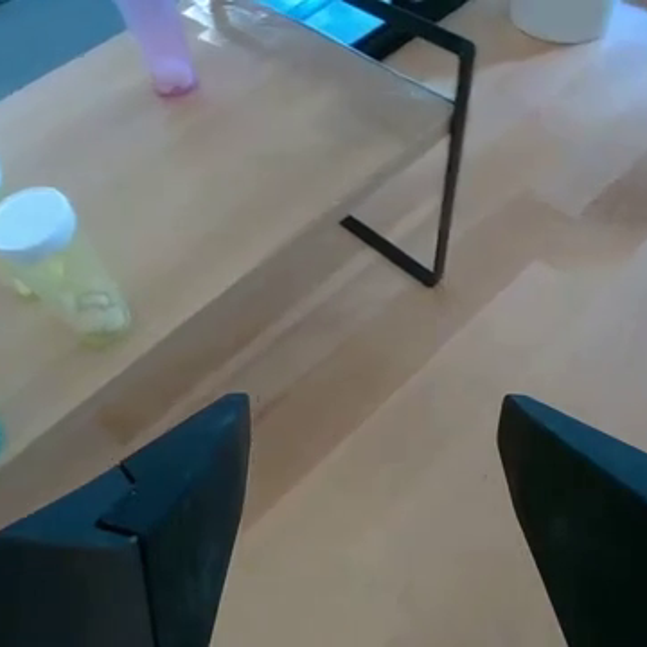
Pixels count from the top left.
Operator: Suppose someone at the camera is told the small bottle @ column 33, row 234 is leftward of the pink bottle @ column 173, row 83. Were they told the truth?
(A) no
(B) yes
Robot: B
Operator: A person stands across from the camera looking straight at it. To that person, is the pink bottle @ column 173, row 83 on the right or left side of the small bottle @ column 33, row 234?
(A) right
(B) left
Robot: B
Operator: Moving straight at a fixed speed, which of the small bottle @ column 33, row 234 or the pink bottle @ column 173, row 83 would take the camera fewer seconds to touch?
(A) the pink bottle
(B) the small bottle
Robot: B
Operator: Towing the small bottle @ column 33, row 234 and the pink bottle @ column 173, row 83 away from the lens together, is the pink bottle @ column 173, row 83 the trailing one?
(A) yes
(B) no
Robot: B
